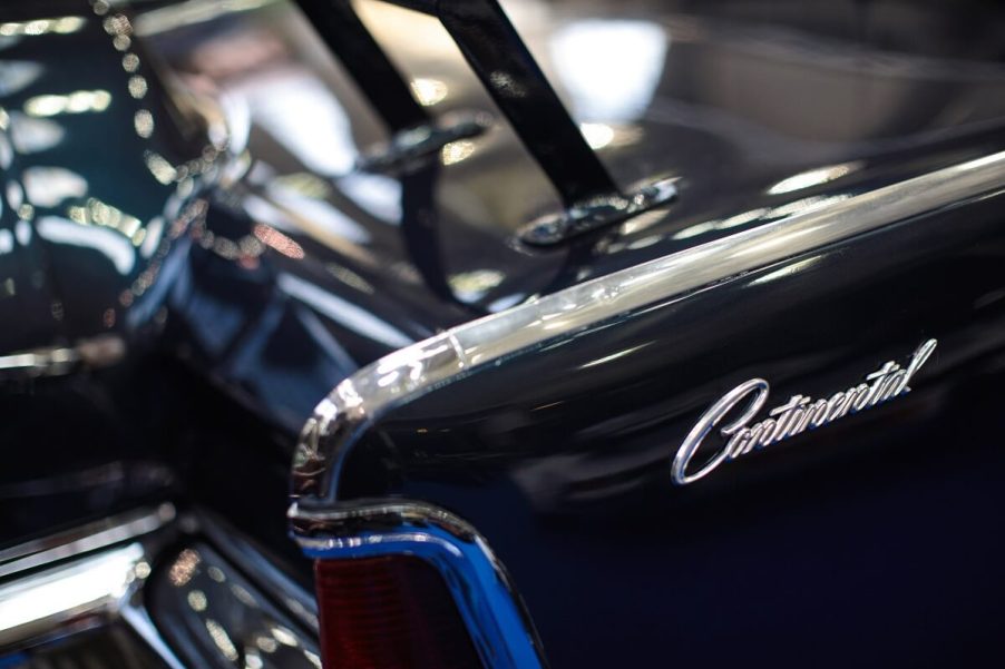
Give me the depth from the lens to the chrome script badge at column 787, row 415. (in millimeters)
About 1107 millimeters.
